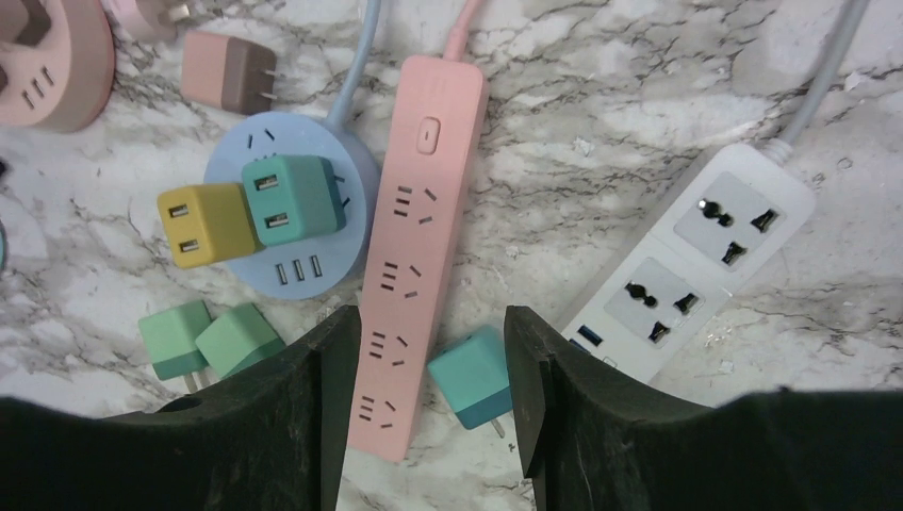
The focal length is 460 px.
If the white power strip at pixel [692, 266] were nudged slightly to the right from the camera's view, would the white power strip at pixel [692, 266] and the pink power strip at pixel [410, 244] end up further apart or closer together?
further apart
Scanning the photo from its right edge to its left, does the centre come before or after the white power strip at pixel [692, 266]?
after
